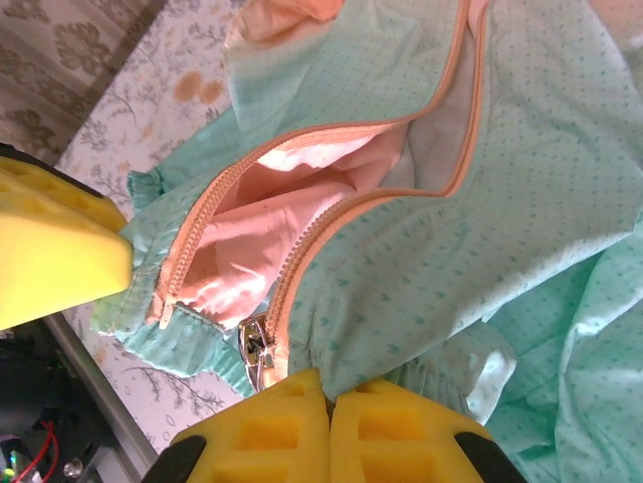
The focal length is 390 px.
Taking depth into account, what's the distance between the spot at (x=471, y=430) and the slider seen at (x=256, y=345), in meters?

That's roughly 0.055 meters.

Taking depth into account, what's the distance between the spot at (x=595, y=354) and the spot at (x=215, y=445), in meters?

That's roughly 0.186 meters.

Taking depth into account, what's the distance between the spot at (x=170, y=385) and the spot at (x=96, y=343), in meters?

That's roughly 0.106 meters.

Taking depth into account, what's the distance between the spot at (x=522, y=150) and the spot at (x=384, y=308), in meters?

That's roughly 0.160 meters.

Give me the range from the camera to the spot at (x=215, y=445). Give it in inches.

2.4 inches from the camera.

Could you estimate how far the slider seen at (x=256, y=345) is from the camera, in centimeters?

The camera is 10.0 centimeters from the slider seen at (x=256, y=345).

